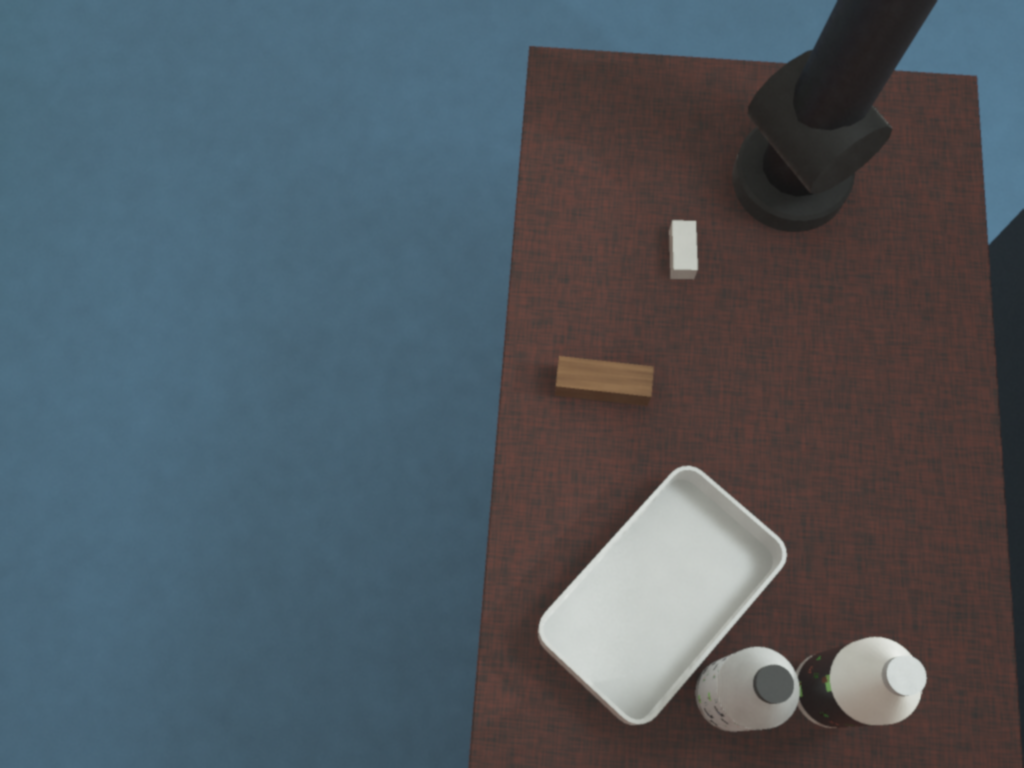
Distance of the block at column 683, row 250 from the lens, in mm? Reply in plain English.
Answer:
1162 mm or so.
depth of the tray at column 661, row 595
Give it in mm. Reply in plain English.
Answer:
It's roughly 1068 mm from the lens.
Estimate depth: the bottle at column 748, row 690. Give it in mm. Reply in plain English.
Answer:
It's 890 mm away.
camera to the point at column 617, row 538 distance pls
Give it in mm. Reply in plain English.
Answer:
Depth: 1045 mm.
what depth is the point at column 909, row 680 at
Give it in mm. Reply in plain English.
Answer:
840 mm, roughly.
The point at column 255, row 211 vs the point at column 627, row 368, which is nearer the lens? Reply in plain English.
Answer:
The nearer one is the point at column 627, row 368.
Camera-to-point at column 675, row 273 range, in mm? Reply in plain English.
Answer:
I'd say 1165 mm.
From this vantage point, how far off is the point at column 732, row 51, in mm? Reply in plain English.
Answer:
2194 mm from the camera.
